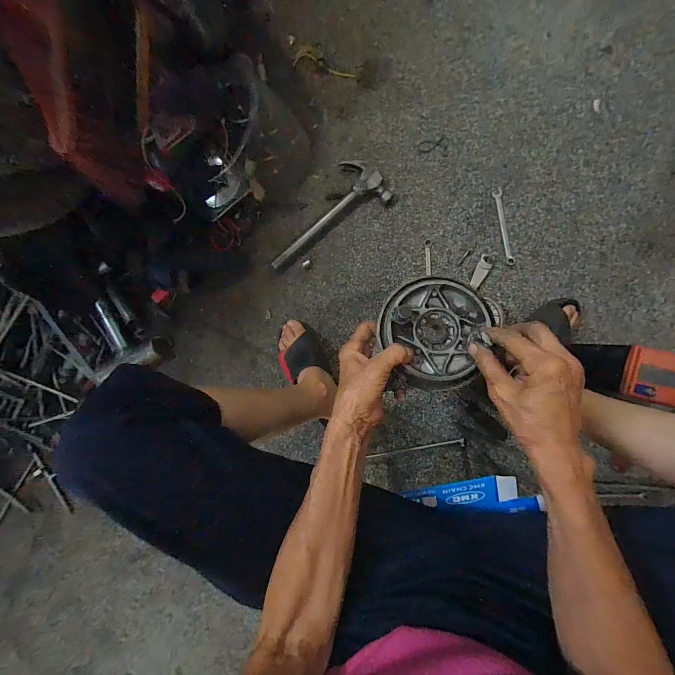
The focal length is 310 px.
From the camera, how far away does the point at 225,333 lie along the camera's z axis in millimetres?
703

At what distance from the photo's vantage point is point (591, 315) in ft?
2.05

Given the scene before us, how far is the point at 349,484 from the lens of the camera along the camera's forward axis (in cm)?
31.9

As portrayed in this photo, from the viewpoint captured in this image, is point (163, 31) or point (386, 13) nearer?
point (163, 31)

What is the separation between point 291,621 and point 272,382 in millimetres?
456

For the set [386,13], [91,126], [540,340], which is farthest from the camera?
[386,13]

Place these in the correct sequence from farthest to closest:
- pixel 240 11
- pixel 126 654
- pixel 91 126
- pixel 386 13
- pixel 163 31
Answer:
pixel 126 654 → pixel 386 13 → pixel 240 11 → pixel 163 31 → pixel 91 126

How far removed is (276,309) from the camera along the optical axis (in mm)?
680

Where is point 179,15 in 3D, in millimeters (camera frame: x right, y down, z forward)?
(-273, -554, 534)

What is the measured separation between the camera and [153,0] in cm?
49.8

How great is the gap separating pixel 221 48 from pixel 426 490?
0.87 m

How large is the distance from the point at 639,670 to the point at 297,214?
2.454ft

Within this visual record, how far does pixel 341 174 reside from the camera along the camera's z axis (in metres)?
0.66

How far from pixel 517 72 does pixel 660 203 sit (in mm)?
390

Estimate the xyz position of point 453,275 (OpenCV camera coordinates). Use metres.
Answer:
(0.239, -0.127, 0.639)

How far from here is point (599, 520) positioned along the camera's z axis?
25.6 cm

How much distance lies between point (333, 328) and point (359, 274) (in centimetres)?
12.7

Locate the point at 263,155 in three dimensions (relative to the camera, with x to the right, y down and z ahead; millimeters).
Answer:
(-159, -391, 667)

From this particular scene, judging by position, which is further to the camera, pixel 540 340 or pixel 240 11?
pixel 240 11

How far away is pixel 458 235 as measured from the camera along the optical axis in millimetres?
644

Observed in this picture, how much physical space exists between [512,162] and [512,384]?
57.2 centimetres

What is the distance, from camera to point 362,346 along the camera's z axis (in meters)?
0.36

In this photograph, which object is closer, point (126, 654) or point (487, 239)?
point (487, 239)
